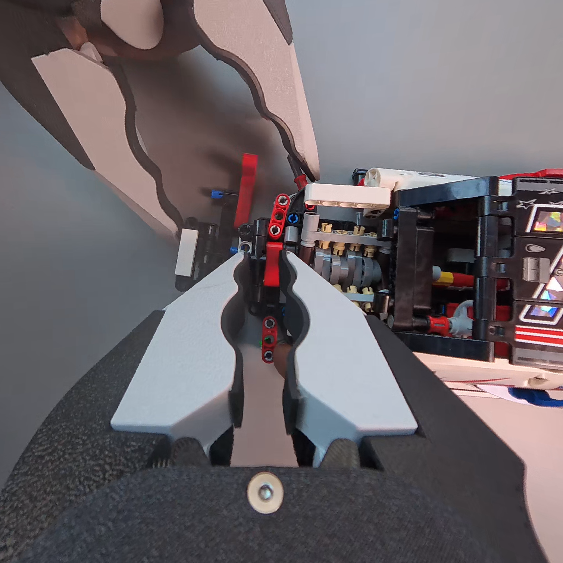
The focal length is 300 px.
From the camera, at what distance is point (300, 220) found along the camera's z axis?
0.16 meters

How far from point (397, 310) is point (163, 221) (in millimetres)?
117

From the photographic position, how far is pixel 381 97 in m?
0.19

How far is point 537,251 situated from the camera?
11.7cm

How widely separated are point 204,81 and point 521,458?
29.3cm

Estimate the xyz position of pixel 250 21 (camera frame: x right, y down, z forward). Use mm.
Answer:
(-13, -101, 116)

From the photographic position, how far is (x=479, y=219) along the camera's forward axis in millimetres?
123

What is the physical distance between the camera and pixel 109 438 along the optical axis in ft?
0.19

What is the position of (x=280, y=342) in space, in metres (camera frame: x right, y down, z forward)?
(-0.002, 0.031, 0.154)

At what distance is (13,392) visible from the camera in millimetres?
164

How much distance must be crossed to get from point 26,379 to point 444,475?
20.8cm

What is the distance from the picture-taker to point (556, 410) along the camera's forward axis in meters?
0.19

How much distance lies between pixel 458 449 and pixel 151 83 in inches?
9.07

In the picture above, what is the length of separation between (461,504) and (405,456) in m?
0.01

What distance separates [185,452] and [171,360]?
25 mm

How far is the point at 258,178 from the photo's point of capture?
0.604ft

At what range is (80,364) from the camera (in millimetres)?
168

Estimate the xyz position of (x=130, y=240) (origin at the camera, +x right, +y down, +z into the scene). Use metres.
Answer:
(-0.092, -0.025, 0.176)
